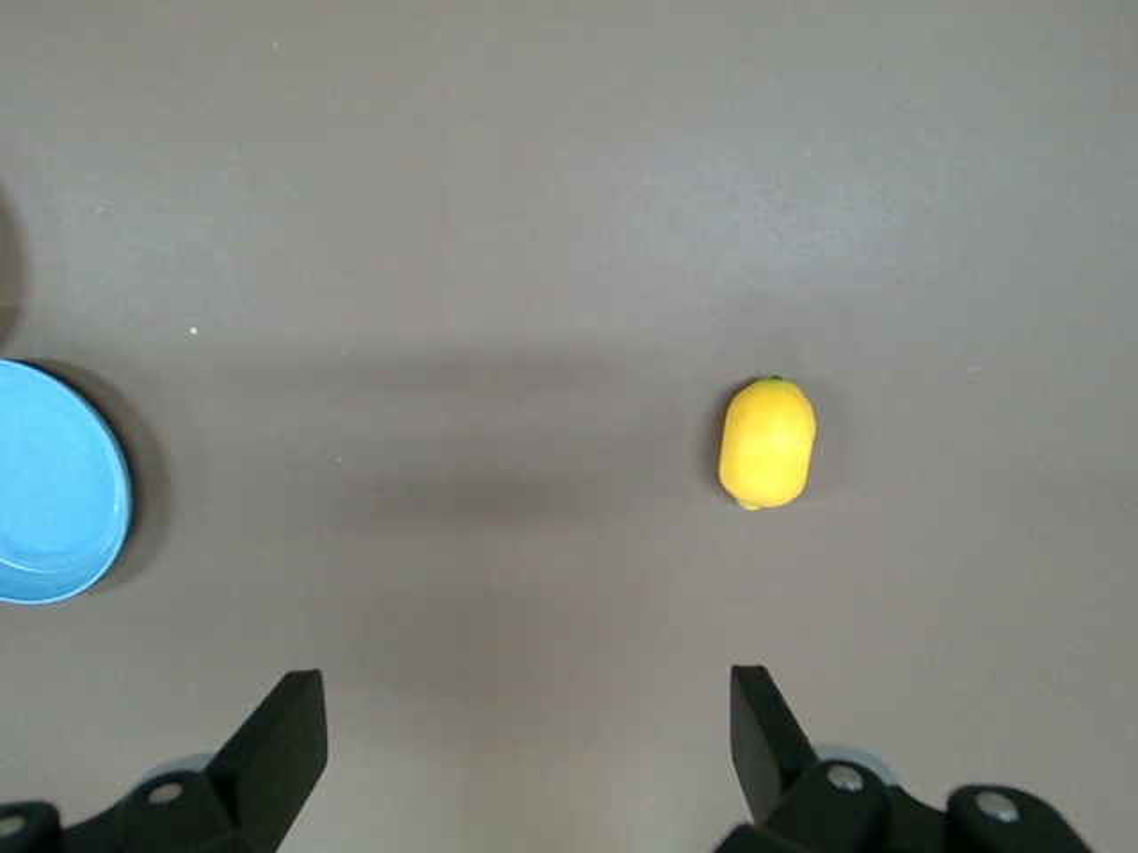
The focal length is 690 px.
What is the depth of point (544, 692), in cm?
55.1
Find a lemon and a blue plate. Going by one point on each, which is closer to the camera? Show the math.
Lemon: at (769, 443), depth ~ 43.6 cm
Blue plate: at (56, 480), depth ~ 54.1 cm
Compare the depths: 43.6 < 54.1
Answer: lemon
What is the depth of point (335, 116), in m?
0.470
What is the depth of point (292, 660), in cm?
56.8
